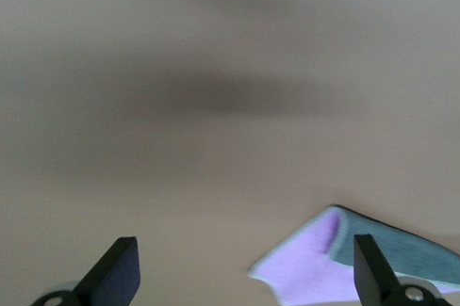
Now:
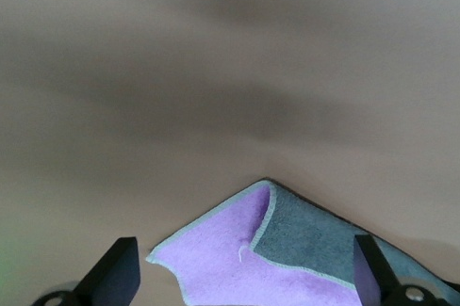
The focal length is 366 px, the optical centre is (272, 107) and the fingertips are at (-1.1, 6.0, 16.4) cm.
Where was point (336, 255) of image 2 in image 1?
[395, 255]
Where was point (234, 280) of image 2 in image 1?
[317, 283]
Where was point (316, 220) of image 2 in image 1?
[375, 231]
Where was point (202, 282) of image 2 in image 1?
[293, 288]
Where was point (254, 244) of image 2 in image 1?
[330, 253]
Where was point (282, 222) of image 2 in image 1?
[351, 235]
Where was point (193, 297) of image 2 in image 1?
[288, 300]
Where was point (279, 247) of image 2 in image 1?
[351, 253]
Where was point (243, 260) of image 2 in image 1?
[323, 267]
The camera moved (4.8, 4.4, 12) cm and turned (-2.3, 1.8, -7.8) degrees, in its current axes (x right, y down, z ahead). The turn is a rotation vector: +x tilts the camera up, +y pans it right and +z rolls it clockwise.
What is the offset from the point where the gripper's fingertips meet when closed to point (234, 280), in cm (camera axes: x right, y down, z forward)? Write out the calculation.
Match in image 1: (317, 283)
Lens distortion: small
With the camera's turn undone = (317, 283) rotated by (2.3, -1.8, 7.8) degrees = (282, 268)
Disparity in x = 282 - 234 = 48 px
Pixels from centre = 282 - 272 = 10 px
Depth = (focal length · move right - pixels from centre · move ahead) / disparity = (366 · 4.8 - 10 · 12) / 48 = (1756.8 - 120) / 48 = 1636.8 / 48 = 34.1 cm
Right of the camera = (x - centre x) · depth / focal length = (234 - 272) · 34.1 / 366 = -3.5 cm
Down from the camera = (y - centre y) · depth / focal length = (280 - 107) · 34.1 / 366 = 16.1 cm
From the fingertips = (right, down, depth) - fingertips = (-3.5, 16.1, 34.1) - (-1.1, 6.0, 16.4) = (-2.4, 10.1, 17.7) cm
Would the fingertips close on that exact spot? no
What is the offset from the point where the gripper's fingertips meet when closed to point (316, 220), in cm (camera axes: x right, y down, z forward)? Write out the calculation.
Match in image 1: (375, 231)
Lens distortion: small
With the camera's turn undone = (375, 231) rotated by (2.3, -1.8, 7.8) degrees = (345, 226)
Disparity in x = 345 - 316 = 29 px
Pixels from centre = 345 - 272 = 73 px
Depth = (focal length · move right - pixels from centre · move ahead) / disparity = (366 · 4.8 - 73 · 12) / 29 = (1756.8 - 876) / 29 = 880.8 / 29 = 30.4 cm
Right of the camera = (x - centre x) · depth / focal length = (316 - 272) · 30.4 / 366 = 3.7 cm
Down from the camera = (y - centre y) · depth / focal length = (220 - 107) · 30.4 / 366 = 9.4 cm
From the fingertips = (right, down, depth) - fingertips = (3.7, 9.4, 30.4) - (-1.1, 6.0, 16.4) = (4.8, 3.4, 14.0) cm
Would the fingertips close on that exact spot? no
